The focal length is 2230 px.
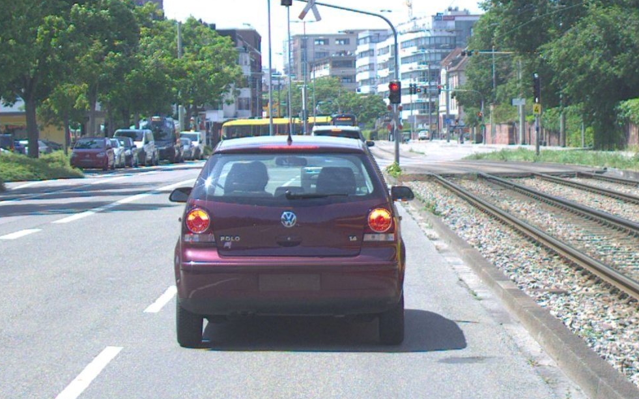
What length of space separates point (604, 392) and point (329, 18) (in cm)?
6195

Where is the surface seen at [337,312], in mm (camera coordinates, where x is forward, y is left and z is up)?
(14812, -116, -744)

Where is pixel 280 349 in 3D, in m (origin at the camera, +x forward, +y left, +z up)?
(15.36, 0.27, -1.03)

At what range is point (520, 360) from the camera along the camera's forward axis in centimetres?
1487

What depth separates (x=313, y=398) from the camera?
12.8 meters

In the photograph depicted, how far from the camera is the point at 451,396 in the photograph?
12932 millimetres

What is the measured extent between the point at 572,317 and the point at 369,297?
110 inches

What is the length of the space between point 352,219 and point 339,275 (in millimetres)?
409

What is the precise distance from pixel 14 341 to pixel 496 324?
385cm

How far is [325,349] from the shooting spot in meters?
15.3

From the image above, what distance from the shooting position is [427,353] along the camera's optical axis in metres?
15.3

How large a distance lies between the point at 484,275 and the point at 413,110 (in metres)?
51.3

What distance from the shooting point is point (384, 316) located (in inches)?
585

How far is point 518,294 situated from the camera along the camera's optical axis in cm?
1951

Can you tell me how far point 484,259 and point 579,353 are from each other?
1064 centimetres

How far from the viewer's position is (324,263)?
14811 mm

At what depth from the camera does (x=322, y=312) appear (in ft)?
48.6

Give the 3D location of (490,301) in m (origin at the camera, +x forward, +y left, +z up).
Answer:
(19.87, -1.53, -0.90)
